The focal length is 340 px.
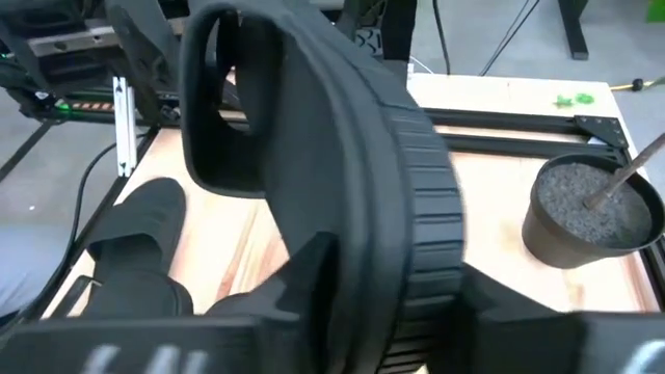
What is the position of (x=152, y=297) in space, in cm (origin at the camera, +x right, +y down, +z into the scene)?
(-14.5, 8.5, 25.9)

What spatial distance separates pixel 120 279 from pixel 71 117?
20.71 inches

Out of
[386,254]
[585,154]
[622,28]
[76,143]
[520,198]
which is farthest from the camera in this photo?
[622,28]

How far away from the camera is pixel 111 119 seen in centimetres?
61.0

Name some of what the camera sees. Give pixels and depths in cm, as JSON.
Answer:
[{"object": "plant pot", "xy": [581, 219], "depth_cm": 35.2}]

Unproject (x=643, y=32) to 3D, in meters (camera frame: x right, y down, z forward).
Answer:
(1.898, -0.964, 2.083)

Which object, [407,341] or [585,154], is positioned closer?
[407,341]

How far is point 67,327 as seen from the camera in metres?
0.034

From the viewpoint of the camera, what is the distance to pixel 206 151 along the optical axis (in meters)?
0.162

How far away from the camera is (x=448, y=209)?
0.073 metres

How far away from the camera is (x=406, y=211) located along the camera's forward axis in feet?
0.236

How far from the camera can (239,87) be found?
0.182 meters

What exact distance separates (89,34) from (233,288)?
317mm

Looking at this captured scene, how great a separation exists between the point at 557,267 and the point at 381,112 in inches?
16.83

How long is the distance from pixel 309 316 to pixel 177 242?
0.453 metres

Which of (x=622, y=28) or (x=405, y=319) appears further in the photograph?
(x=622, y=28)

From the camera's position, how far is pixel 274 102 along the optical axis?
5.68 inches

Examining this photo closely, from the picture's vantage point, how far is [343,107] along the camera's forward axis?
85 mm
